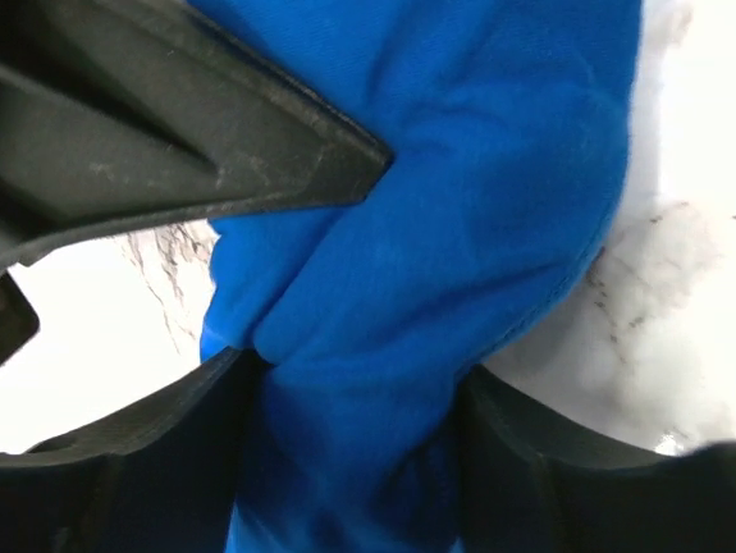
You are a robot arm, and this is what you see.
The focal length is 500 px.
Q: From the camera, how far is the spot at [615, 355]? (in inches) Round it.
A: Estimated at 5in.
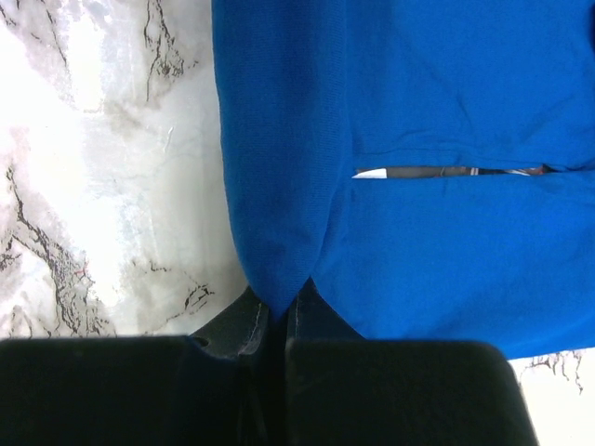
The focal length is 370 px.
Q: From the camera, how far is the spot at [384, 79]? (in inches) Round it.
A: Estimated at 6in.
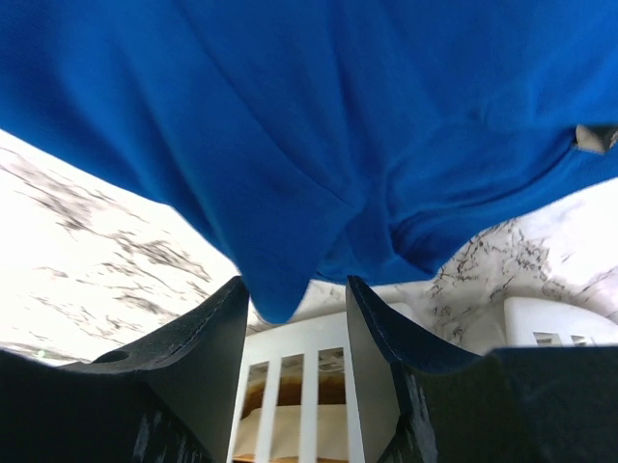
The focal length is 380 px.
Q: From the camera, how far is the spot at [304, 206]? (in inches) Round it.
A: Estimated at 5in.
